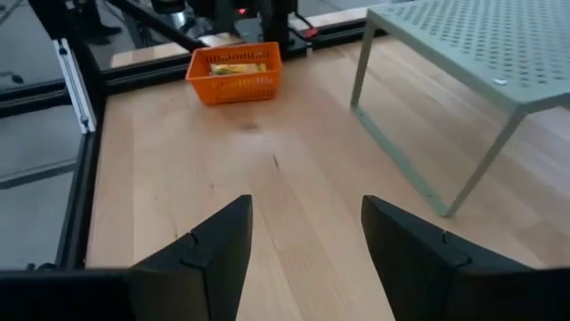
What's the lateral misalignment of the small orange slotted plastic basket @ <228, 88> relative to the jaws in inches? Roughly is fine. Don't use digits.
=> Four inches left.
Quick one: depth of the small orange slotted plastic basket @ <228, 88> in inches? Roughly is fine. Don't use digits.
=> Eighteen inches.
